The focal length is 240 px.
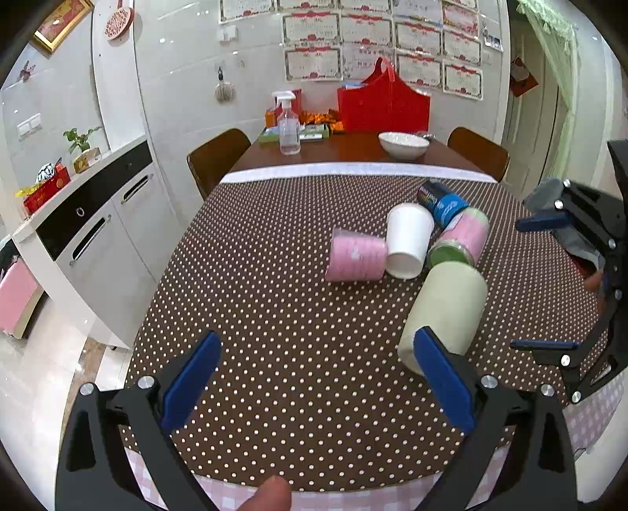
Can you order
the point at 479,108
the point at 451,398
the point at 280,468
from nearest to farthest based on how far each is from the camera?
the point at 451,398
the point at 280,468
the point at 479,108

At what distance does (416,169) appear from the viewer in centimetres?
60.6

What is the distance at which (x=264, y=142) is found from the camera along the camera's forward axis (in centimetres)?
88.3

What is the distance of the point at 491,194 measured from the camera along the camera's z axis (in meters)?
0.508

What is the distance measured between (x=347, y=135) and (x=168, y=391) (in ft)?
3.377

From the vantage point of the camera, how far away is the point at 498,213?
17.19 inches

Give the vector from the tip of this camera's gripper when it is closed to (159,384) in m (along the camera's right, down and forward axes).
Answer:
(-0.055, 0.008, -0.066)

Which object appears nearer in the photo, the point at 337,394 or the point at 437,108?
the point at 337,394

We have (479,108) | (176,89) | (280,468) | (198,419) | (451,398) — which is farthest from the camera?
(479,108)

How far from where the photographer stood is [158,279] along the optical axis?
120.3 centimetres

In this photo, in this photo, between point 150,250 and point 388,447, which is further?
point 150,250

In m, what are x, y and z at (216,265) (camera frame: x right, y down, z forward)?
(-0.155, 0.003, 0.356)

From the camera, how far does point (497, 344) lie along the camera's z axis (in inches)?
8.86

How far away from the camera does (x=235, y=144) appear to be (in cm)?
86.2

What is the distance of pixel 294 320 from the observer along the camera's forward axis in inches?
11.04

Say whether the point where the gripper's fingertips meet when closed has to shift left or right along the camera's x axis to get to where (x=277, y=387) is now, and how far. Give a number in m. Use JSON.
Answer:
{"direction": "left", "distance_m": 0.038}

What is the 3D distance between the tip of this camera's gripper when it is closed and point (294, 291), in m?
0.184

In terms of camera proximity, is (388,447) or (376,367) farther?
(376,367)

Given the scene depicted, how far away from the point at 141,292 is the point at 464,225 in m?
1.376

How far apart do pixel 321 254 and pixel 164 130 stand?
132.5cm

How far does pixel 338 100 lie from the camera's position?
0.934 metres

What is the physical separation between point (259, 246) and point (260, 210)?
0.117 m

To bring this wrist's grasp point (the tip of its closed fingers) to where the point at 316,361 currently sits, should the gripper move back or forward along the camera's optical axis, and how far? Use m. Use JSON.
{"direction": "forward", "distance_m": 0.110}

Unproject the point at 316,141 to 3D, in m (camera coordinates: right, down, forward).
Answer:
(0.002, -0.460, 0.835)

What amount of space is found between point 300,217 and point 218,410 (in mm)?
345

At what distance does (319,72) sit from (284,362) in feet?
4.015

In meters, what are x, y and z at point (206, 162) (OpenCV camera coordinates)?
(-0.363, -0.335, 0.694)
